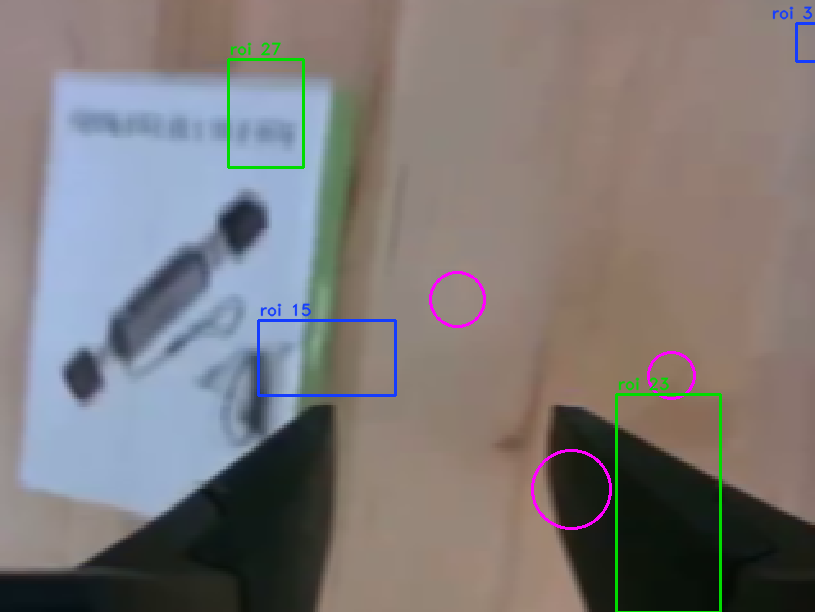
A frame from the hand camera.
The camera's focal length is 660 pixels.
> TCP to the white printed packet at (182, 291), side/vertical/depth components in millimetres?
left: 66mm, up: 4mm, forward: 69mm
